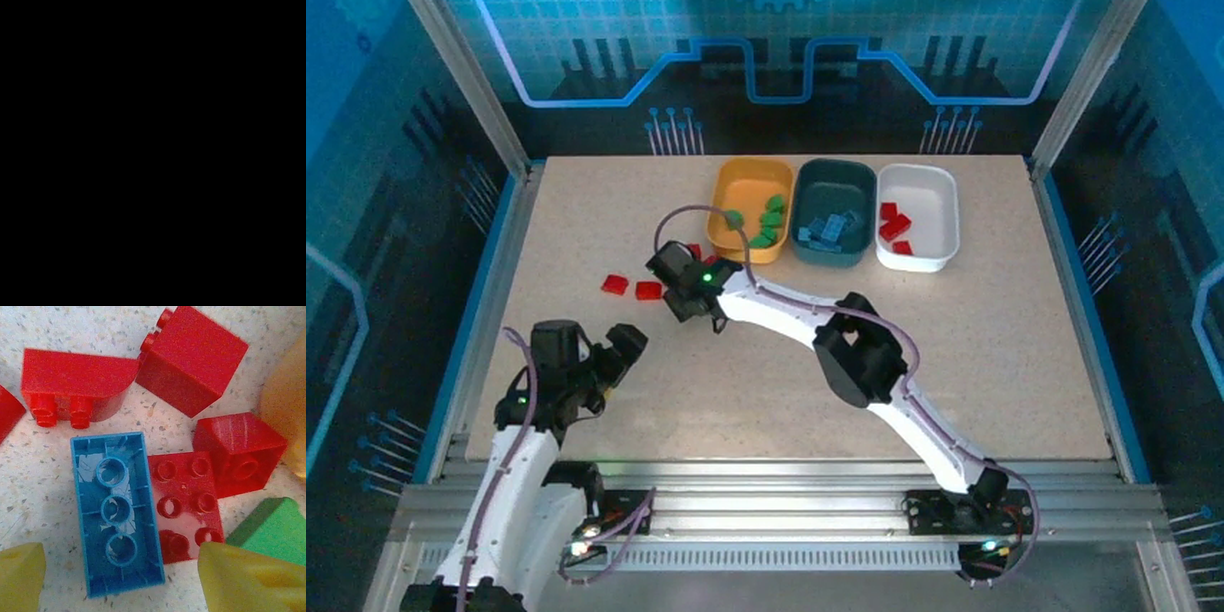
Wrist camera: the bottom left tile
Camera-to-red cube at (x=241, y=453) range in centimetres?
~10.9 cm.
Which has more distance from the camera: the green brick at (x=276, y=529) or the rounded red brick at (x=75, y=385)?
The green brick.
open gripper how much for the red cube at (x=241, y=453) in centimetres?
~3.4 cm.
Distance, the green brick at (x=276, y=529) to the rounded red brick at (x=75, y=385) in centimetres?
~11.6 cm.
